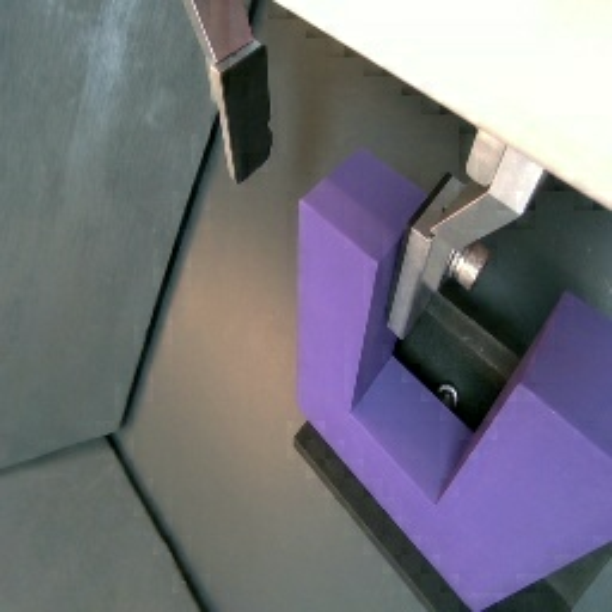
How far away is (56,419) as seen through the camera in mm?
300

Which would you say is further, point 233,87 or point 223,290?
point 223,290

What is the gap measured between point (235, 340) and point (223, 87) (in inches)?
5.50

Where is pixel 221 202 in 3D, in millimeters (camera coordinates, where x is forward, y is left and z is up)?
(257, 54, 54)

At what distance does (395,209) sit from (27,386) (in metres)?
0.308

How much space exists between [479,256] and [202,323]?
199mm

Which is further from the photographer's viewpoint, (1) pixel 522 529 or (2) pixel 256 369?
(2) pixel 256 369

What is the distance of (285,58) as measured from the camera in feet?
0.749

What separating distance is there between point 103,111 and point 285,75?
0.120 m

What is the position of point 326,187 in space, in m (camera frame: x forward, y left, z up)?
(0.116, -0.008, 0.028)

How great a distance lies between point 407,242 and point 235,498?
0.198 m

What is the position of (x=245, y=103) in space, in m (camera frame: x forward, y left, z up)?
(0.148, 0.022, 0.060)

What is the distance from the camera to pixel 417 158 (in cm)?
18.7

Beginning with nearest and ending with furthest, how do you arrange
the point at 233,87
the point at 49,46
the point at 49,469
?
the point at 233,87 < the point at 49,46 < the point at 49,469

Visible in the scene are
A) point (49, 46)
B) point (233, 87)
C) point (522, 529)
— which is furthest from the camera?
point (49, 46)

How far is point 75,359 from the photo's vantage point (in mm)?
288

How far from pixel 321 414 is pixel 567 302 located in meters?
0.104

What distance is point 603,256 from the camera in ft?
0.488

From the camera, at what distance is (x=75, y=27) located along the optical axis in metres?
0.226

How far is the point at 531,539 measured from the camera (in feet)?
0.337

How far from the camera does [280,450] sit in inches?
9.17

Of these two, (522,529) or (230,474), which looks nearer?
(522,529)

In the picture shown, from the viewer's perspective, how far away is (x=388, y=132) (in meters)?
0.195
